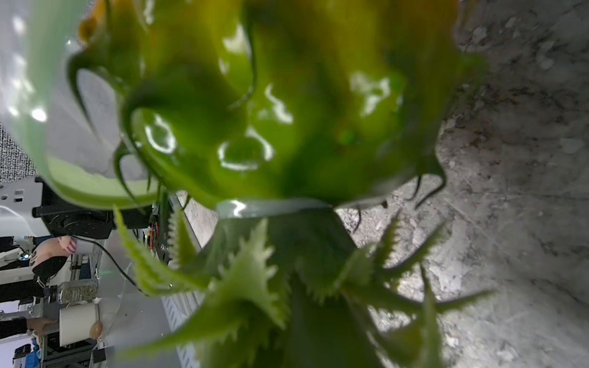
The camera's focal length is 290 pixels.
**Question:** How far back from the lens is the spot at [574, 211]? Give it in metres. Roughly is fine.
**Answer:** About 0.12 metres from the camera.

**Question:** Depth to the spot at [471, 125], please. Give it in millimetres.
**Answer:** 151 millimetres or so.

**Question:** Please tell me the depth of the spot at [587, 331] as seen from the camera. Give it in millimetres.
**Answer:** I'd estimate 119 millimetres.

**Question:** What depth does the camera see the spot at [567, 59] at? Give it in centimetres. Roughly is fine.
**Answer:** 13 centimetres.

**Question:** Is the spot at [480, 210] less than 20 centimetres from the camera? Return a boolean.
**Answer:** True

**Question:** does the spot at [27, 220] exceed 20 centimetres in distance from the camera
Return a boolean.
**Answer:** True

